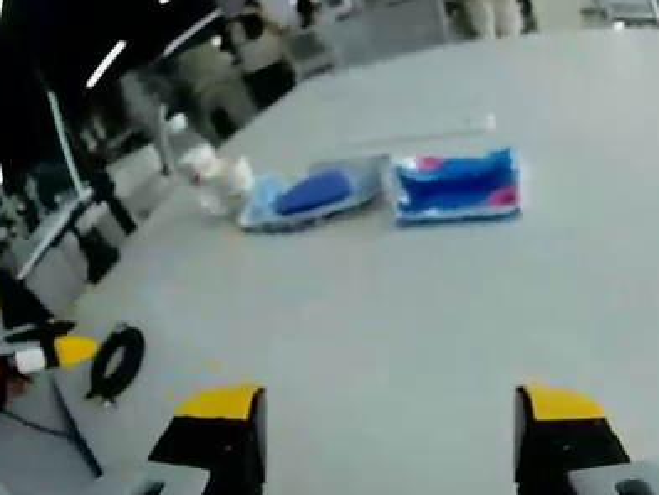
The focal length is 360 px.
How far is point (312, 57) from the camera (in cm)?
290.6
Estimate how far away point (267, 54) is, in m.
3.100
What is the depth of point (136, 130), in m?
4.139
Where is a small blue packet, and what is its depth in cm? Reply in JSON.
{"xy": [455, 183], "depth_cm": 35.5}
